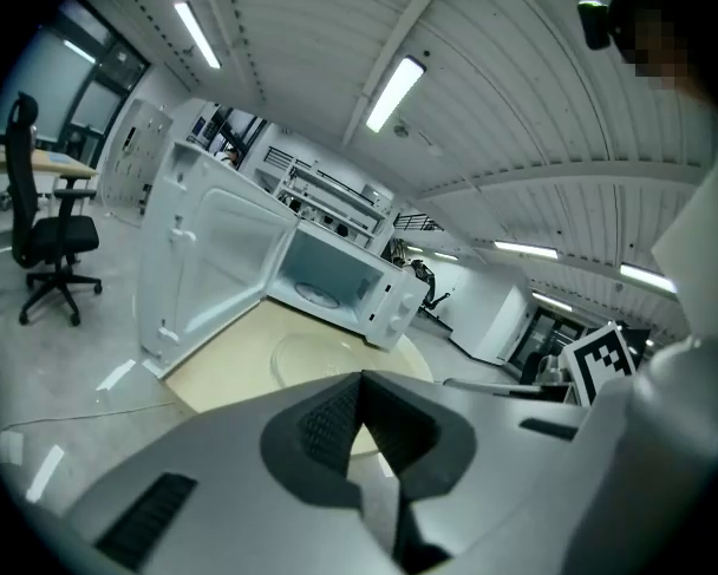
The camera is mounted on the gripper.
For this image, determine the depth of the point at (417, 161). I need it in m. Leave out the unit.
2.55
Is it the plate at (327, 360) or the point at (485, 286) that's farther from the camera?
point at (485, 286)
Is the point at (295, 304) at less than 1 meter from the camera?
yes
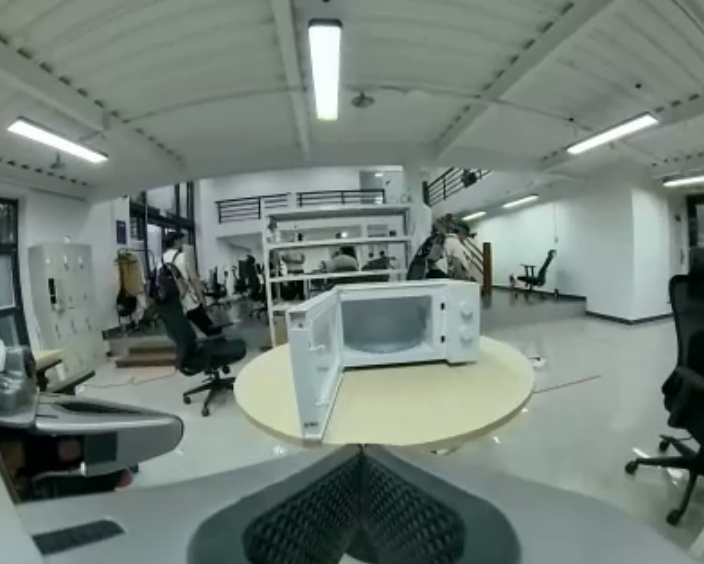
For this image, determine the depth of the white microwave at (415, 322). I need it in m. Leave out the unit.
0.99
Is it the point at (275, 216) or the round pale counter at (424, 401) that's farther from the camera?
point at (275, 216)
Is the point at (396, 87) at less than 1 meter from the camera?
no
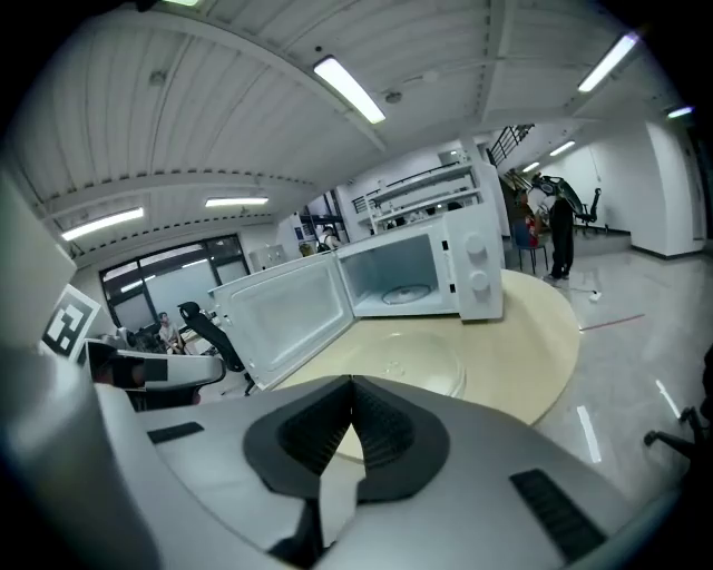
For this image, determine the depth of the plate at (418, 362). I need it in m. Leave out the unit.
0.30
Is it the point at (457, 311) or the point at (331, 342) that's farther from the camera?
point at (331, 342)
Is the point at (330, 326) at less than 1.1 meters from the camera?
yes
